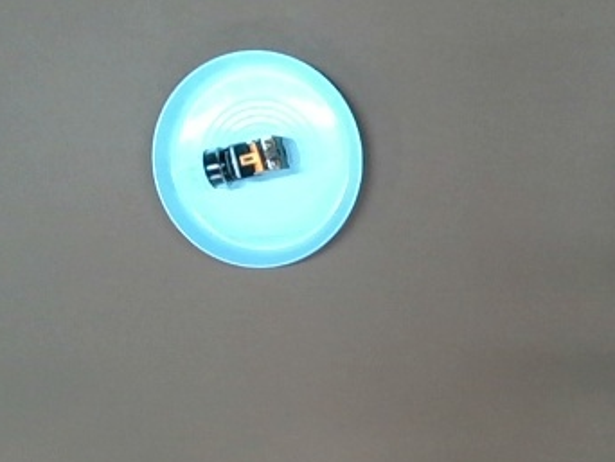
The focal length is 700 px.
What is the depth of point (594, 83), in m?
0.587
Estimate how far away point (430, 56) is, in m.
0.594
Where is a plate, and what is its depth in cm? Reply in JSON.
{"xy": [315, 204], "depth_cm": 62.0}
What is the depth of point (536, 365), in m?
0.635
